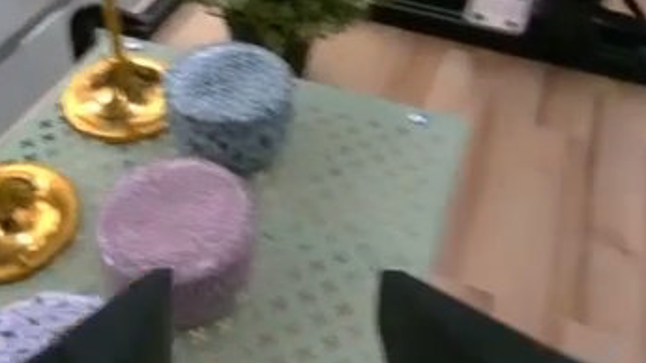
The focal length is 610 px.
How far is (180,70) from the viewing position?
27.6cm

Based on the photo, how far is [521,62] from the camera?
622 mm

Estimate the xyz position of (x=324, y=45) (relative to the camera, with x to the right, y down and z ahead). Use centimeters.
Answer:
(-0.1, -13.6, 61.6)

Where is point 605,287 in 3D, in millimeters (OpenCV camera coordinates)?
(189, 72, 446)

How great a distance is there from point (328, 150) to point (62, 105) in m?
0.144

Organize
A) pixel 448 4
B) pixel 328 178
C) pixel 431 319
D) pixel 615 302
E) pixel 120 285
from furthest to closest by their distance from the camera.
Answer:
1. pixel 448 4
2. pixel 615 302
3. pixel 328 178
4. pixel 120 285
5. pixel 431 319

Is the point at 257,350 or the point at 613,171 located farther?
the point at 613,171

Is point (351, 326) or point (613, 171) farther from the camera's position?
point (613, 171)

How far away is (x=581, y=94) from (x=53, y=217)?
0.496m

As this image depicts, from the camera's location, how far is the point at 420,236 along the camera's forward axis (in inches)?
11.21

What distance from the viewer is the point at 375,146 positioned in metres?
0.322

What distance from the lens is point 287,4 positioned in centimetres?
42.8

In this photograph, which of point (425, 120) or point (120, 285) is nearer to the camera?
point (120, 285)

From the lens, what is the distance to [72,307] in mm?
197

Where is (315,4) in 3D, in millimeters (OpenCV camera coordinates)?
(-7, -124, 431)

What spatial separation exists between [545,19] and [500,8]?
55mm

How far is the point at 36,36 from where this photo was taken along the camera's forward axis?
1950 millimetres

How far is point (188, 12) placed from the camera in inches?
24.77

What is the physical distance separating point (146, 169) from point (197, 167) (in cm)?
2.0

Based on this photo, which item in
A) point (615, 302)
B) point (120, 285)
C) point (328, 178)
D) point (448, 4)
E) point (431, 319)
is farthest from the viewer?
point (448, 4)

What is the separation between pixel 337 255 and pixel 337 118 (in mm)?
90

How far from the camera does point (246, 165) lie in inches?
11.15

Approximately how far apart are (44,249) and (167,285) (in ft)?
0.582
